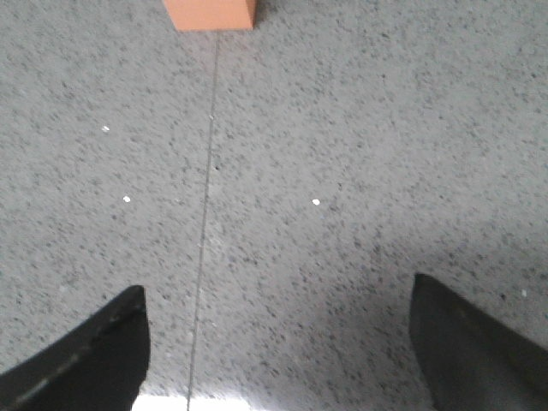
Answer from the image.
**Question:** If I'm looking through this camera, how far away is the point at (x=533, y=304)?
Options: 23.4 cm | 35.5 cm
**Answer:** 23.4 cm

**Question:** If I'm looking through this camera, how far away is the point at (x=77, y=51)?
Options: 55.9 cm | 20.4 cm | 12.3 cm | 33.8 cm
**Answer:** 33.8 cm

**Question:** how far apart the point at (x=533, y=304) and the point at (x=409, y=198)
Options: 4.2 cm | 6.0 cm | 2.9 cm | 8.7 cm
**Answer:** 8.7 cm

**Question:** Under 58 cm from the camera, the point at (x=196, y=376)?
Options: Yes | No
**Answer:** Yes

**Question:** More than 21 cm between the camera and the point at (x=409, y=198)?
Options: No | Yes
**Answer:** Yes

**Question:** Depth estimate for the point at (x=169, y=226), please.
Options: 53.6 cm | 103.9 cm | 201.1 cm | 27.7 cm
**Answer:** 27.7 cm

